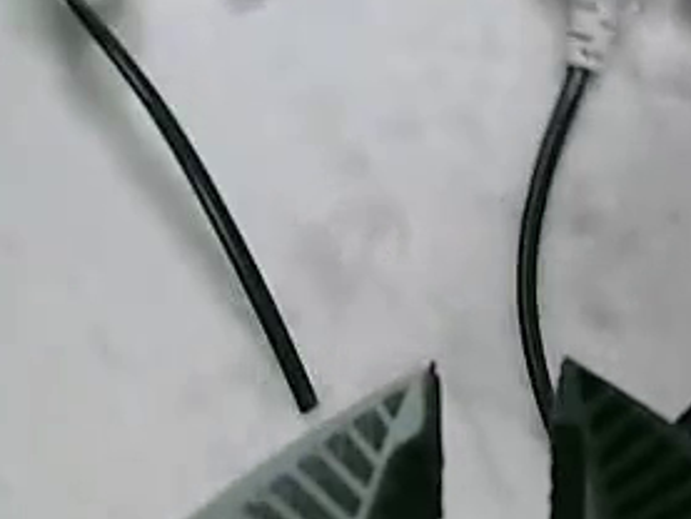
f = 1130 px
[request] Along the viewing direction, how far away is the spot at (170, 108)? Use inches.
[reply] Its depth is about 10.6 in.
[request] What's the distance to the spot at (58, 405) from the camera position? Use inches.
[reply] Around 10.6 in.
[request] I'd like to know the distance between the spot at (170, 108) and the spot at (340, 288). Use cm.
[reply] About 6.2 cm apart.
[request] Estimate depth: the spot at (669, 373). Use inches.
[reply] It's roughly 8.4 in from the lens.
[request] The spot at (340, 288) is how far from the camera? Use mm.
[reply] I'd estimate 244 mm.
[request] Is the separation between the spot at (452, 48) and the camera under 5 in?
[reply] no
